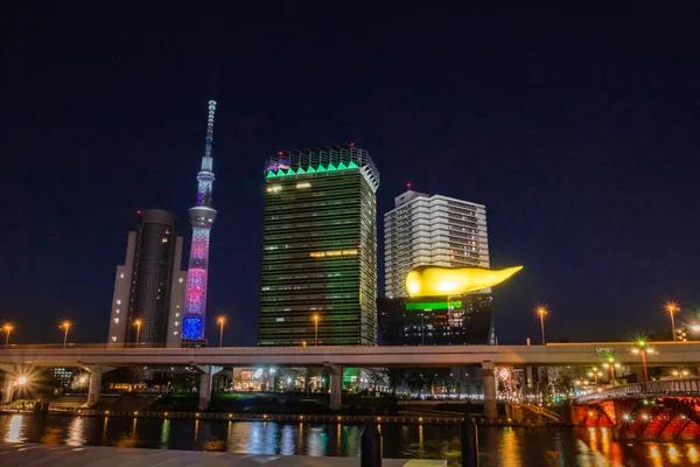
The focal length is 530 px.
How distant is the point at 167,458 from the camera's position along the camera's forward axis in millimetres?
17672

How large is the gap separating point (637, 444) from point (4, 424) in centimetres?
7520

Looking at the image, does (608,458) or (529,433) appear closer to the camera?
(608,458)

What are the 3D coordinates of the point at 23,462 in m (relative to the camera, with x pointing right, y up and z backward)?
(-10.33, -7.26, -16.94)

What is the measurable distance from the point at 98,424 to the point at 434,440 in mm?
45701

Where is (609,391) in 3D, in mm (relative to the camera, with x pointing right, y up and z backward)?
(30604, -18637, -63031)

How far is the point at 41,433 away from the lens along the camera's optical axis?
5828 cm

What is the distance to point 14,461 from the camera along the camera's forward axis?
17156mm

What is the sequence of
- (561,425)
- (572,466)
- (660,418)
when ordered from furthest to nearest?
1. (561,425)
2. (660,418)
3. (572,466)

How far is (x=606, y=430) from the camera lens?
7219 centimetres

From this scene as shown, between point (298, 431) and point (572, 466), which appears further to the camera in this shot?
point (298, 431)

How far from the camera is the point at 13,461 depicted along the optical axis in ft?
56.3

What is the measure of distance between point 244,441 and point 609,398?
41.4 meters

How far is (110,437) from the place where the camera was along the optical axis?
5688 cm

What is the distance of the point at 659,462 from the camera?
42875 millimetres

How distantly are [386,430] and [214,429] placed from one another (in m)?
21.8

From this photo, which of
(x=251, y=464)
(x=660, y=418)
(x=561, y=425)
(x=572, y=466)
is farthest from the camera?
(x=561, y=425)

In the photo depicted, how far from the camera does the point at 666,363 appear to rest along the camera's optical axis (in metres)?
78.6

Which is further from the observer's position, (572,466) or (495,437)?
(495,437)

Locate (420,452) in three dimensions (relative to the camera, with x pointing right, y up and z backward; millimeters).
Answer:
(6320, -19588, -47875)

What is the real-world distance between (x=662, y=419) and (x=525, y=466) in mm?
27442

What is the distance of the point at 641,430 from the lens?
59906mm

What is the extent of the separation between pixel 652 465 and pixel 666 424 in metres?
19.8
